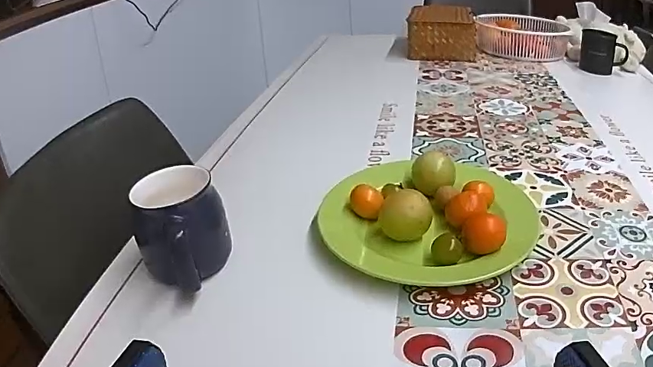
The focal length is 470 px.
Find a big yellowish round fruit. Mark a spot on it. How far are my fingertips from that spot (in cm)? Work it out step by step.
Where the fingertips would meet: at (359, 334), depth ≈ 13.1 cm
Big yellowish round fruit: at (405, 218), depth ≈ 42.5 cm
Ahead = object depth - fingertip depth = 42.5 - 13.1 = 29.4 cm
Right of the fingertips ≈ 4.1 cm
Down from the fingertips ≈ -2.9 cm
Distance = √(ahead² + right² + down²) = √(29.4² + 4.1² + (-2.9)²) = 29.8 cm
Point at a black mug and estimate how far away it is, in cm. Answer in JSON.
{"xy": [596, 56], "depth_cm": 94.1}
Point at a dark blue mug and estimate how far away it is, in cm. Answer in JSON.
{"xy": [180, 221], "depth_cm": 37.7}
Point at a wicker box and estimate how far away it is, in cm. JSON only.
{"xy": [439, 31], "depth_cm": 100.0}
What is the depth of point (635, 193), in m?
0.516
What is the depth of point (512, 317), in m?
0.364
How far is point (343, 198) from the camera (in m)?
0.498
